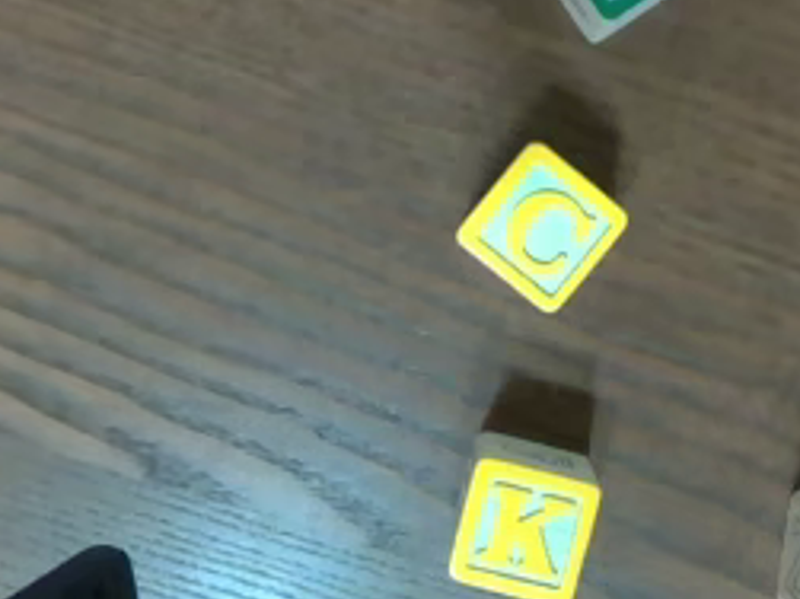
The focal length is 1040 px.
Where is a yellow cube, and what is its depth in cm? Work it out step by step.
Location: (546, 224)
Edge pixels: (502, 278), (581, 179)
Apparent span = sqrt((581 - 502)**2 + (278 - 179)**2) = 127 px
True span ~ 3.0 cm
Distance from the camera = focal length * true span / apparent span = 1040 * 3.0 / 127 = 24.6 cm
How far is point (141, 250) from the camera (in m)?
0.268
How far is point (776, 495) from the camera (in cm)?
27.6
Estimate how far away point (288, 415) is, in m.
0.270
